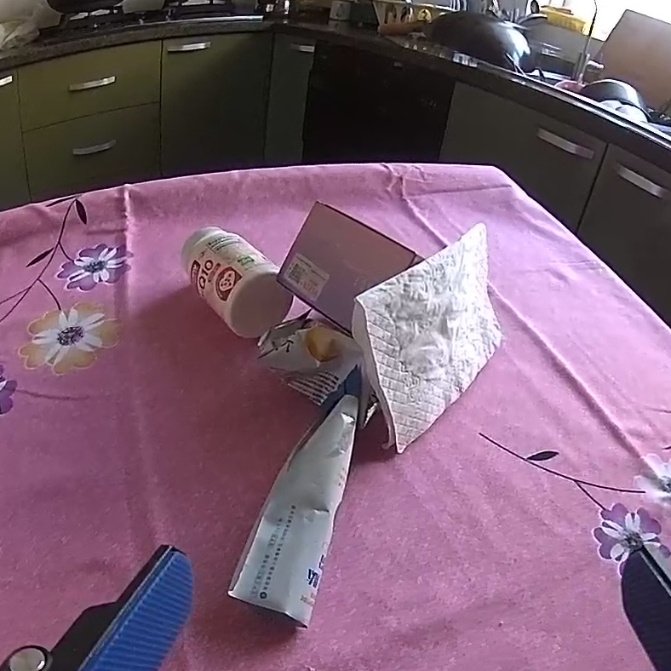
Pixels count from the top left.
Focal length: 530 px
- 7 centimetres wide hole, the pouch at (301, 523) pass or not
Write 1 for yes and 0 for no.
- 1
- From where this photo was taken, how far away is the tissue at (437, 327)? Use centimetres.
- 27.0 centimetres.
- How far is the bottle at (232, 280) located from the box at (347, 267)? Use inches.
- 2.8 inches.
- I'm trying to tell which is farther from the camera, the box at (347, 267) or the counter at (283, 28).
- The counter.
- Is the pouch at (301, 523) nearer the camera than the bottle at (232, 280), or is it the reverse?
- The pouch.
